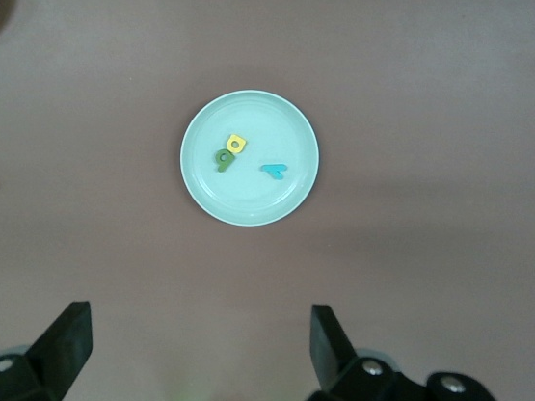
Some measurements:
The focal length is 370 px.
<question>How much further along its pointing direction must the tool tip go to reach the level of the blue plate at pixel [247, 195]?</question>
<answer>40.9 cm</answer>
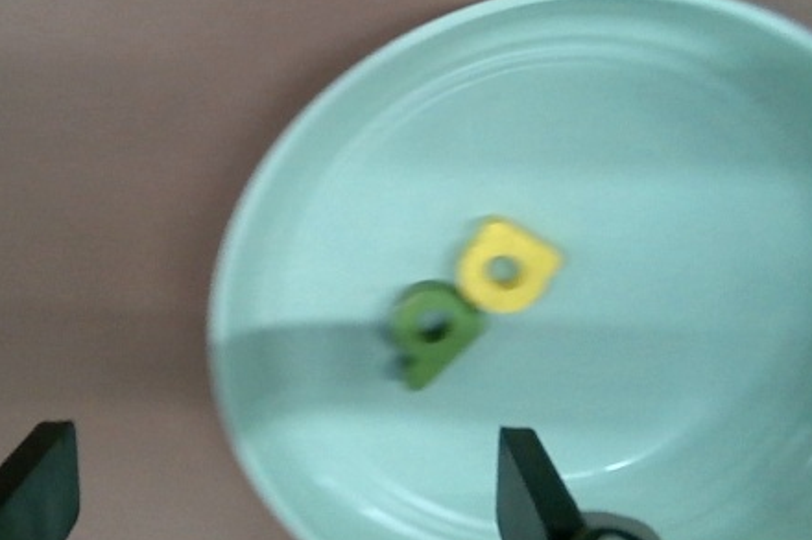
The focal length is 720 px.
<question>How much further along its pointing direction must the tool tip go to reach the level of the green plate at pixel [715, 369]?</question>
<answer>5.3 cm</answer>
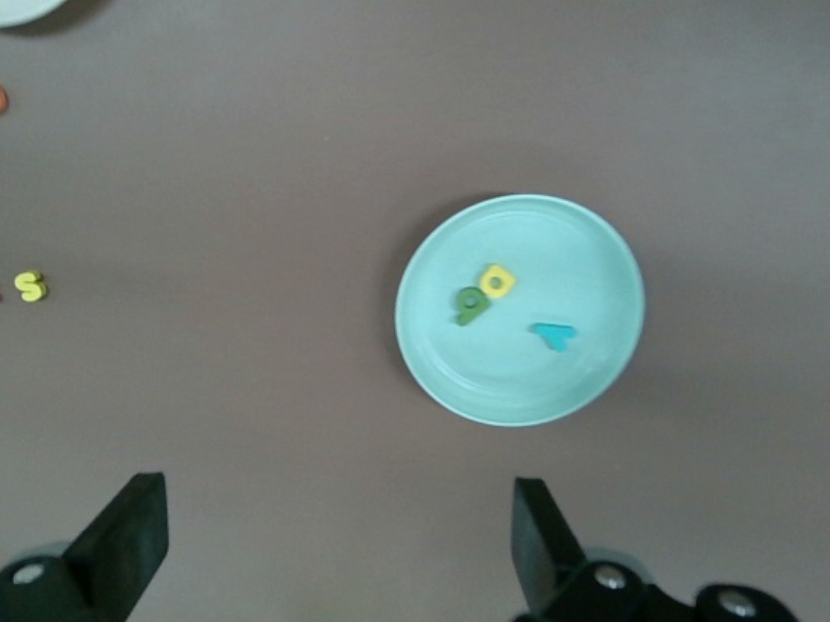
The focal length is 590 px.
<question>How much further along its pointing direction must the tool tip go to reach the level of the blue plate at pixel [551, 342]?</question>
<answer>33.5 cm</answer>
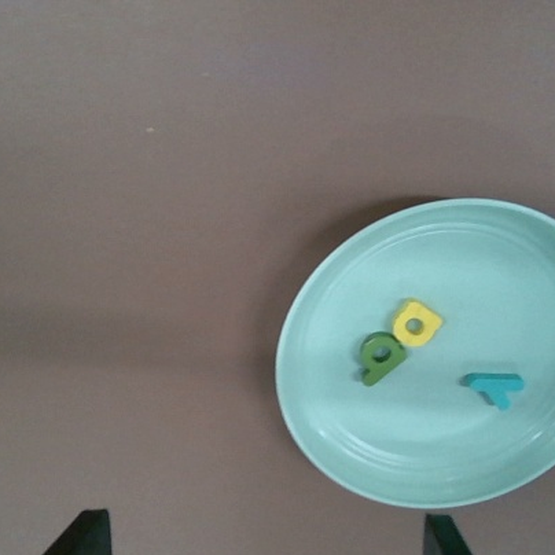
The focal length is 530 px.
<question>How much further along its pointing direction must the tool tip go to reach the level of the blue plate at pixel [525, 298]?</question>
<answer>15.4 cm</answer>
